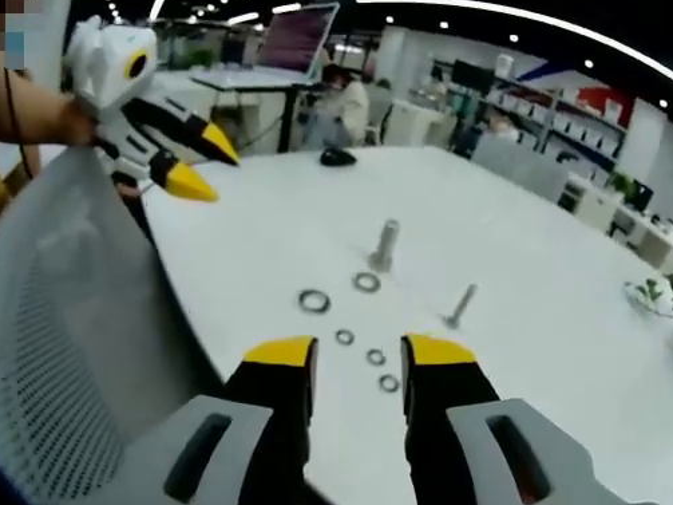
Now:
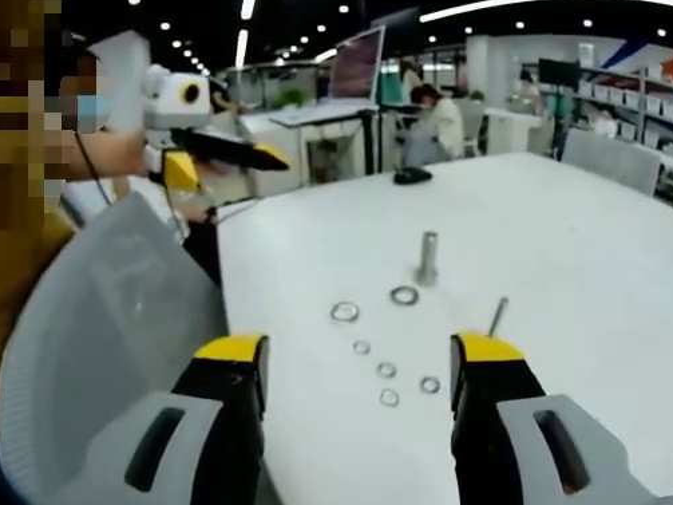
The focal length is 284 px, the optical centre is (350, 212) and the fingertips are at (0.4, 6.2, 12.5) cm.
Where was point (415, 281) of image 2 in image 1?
[372, 267]
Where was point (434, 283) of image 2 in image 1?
[389, 269]
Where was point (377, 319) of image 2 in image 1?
[348, 305]
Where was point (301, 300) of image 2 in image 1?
[264, 286]
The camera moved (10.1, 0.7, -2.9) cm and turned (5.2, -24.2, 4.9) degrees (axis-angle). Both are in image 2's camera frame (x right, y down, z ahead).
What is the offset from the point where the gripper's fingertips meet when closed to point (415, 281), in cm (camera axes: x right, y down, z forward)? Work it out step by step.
In image 1: (372, 267)
Lens distortion: small
With the camera's turn undone = (372, 267) rotated by (-5.2, 24.2, -4.9) degrees = (514, 296)
Disparity in x = 514 − 415 = 99 px
Pixels from centre = 514 − 350 = 164 px
Depth = (focal length × move right − pixels from centre × move ahead) ÷ disparity = (284 × 10.1 − 164 × (-2.9)) ÷ 99 = (2868.4 − (-475.6)) ÷ 99 = 3344 ÷ 99 = 33.8 cm
Right of the camera ≈ 8.1 cm
Down from the camera ≈ 8.7 cm
Offset = (right, down, depth) − fingertips = (8.1, 8.7, 33.8) − (0.4, 6.2, 12.5) = (7.7, 2.5, 21.3) cm
Would closing now pinch that exact spot? no
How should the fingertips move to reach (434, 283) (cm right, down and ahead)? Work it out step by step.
In image 1: (389, 269)
Lens distortion: small
With the camera's turn undone = (389, 269) rotated by (-5.2, 24.2, -4.9) degrees = (538, 299)
Disparity in x = 538 − 434 = 104 px
Pixels from centre = 538 − 350 = 188 px
Depth = (focal length × move right − pixels from centre × move ahead) ÷ disparity = (284 × 10.1 − 188 × (-2.9)) ÷ 104 = (2868.4 − (-545.2)) ÷ 104 = 3413.6 ÷ 104 = 32.8 cm
Right of the camera ≈ 10.3 cm
Down from the camera ≈ 8.7 cm
Offset = (right, down, depth) − fingertips = (10.3, 8.7, 32.8) − (0.4, 6.2, 12.5) = (9.9, 2.5, 20.3) cm
Would closing now pinch that exact spot? no
